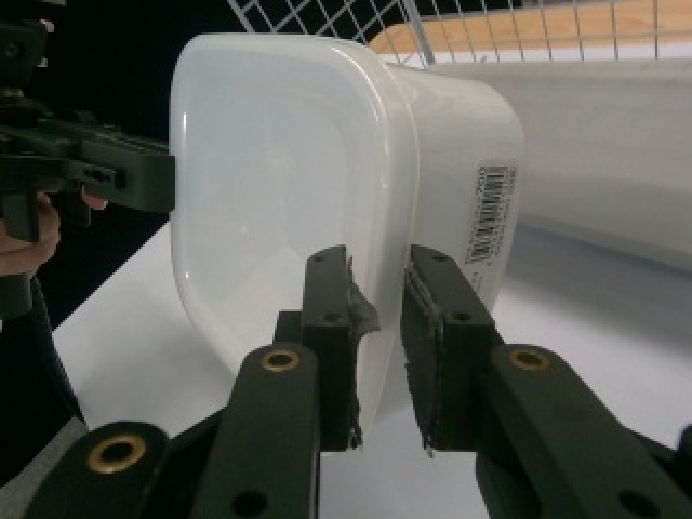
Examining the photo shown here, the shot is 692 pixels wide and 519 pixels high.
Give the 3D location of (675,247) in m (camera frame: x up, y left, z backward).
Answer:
(0.006, -0.166, -0.238)

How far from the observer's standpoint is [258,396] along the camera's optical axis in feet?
0.199

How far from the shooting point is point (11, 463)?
1178 millimetres

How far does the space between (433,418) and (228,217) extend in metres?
0.125

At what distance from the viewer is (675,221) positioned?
24.6 centimetres

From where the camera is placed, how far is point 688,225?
242 millimetres

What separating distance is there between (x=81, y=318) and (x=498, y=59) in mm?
493

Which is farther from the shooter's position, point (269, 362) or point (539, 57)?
point (539, 57)

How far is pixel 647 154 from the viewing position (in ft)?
0.917

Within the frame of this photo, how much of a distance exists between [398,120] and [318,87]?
27 mm

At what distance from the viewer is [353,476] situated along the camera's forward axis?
0.830 ft

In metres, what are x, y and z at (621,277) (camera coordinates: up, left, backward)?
(-0.010, -0.148, -0.255)

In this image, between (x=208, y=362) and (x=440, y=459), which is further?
(x=208, y=362)

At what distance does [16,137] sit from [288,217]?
124mm

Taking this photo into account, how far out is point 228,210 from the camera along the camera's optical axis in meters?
0.179

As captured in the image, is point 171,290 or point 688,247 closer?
point 688,247

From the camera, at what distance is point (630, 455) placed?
0.052 metres
